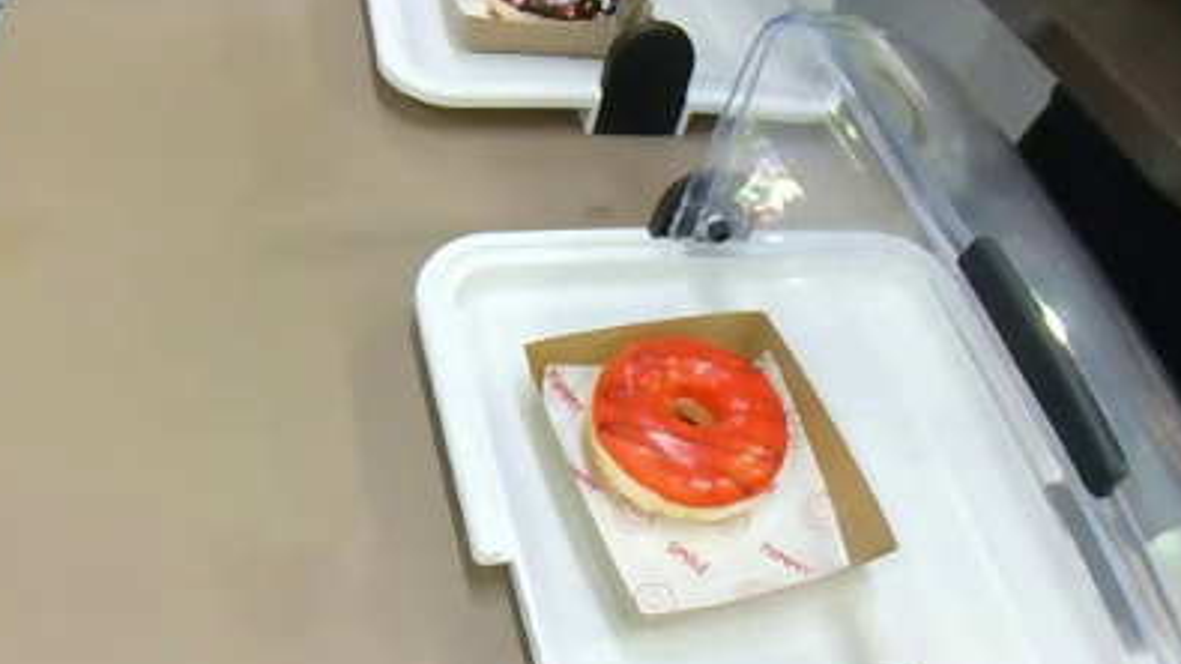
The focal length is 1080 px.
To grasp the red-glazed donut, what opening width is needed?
The red-glazed donut has a width of 8.9 centimeters.
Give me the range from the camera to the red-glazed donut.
The image puts the red-glazed donut at a depth of 48.0 centimeters.
